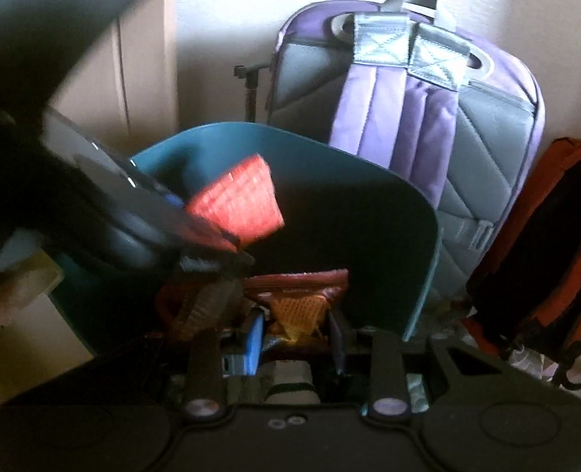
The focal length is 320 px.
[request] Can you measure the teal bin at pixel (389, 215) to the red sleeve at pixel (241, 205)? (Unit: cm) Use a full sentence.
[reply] Going straight from the teal bin at pixel (389, 215) to the red sleeve at pixel (241, 205) covers 12.1 cm.
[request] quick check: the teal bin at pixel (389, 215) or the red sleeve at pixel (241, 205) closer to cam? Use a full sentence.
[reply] Between the red sleeve at pixel (241, 205) and the teal bin at pixel (389, 215), the nearer to the camera turns out to be the red sleeve.
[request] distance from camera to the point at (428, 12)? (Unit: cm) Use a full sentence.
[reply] The distance from the camera to the point at (428, 12) is 21.0 cm.
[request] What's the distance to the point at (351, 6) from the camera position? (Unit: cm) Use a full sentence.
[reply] Relative to the camera, the point at (351, 6) sits at a depth of 23.5 cm.
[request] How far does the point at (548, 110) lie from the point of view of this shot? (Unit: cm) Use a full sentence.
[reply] The distance between the lens and the point at (548, 110) is 31.8 cm.
